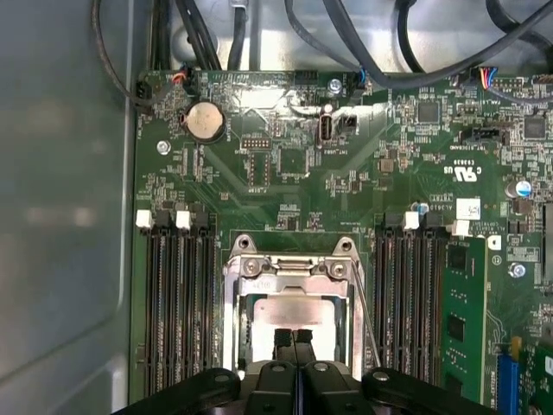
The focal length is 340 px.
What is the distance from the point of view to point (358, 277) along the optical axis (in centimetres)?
18.4

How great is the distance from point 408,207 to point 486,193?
0.144 ft

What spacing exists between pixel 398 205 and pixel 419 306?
55mm

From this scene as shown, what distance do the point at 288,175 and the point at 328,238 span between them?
1.60 inches

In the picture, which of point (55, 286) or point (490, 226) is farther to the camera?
point (490, 226)

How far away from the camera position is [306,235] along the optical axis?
7.39 inches

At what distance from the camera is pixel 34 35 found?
0.116 m

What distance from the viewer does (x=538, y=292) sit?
183 millimetres

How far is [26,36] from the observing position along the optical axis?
0.366ft

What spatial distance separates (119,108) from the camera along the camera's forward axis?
7.02 inches

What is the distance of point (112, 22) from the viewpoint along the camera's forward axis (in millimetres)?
168

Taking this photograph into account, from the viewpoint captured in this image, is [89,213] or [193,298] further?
[193,298]

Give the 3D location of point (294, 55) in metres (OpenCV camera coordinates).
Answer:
(0.012, -0.093, 0.204)

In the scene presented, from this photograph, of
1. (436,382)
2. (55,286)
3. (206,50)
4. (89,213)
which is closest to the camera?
(55,286)

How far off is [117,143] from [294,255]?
109 mm

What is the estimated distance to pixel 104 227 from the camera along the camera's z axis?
0.547 ft

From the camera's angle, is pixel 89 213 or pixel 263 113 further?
pixel 263 113

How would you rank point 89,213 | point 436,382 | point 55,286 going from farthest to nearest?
point 436,382 → point 89,213 → point 55,286

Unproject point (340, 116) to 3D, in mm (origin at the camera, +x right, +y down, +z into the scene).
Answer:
(36, -51, 184)

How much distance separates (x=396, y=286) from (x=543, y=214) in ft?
0.293

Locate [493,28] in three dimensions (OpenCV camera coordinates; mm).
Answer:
(129, -108, 200)

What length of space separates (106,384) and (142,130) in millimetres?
135

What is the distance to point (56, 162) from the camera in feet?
0.426
